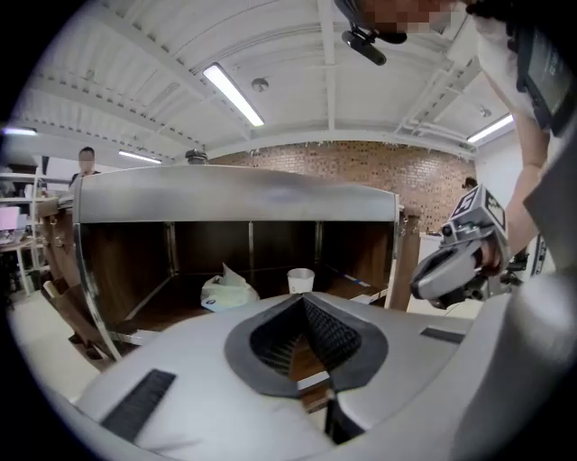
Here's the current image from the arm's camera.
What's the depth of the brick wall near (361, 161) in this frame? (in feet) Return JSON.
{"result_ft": 6.9}
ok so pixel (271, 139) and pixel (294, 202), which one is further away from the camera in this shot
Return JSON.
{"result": "pixel (271, 139)"}
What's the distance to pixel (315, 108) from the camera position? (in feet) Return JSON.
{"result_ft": 5.7}
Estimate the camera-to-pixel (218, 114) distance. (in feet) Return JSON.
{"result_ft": 5.7}
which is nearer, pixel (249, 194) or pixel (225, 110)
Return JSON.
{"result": "pixel (249, 194)"}
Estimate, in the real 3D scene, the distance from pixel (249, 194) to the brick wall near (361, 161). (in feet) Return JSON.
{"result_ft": 8.3}
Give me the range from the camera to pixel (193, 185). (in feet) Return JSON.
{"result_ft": 0.5}
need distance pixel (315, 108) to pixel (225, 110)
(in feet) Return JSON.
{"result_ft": 4.6}
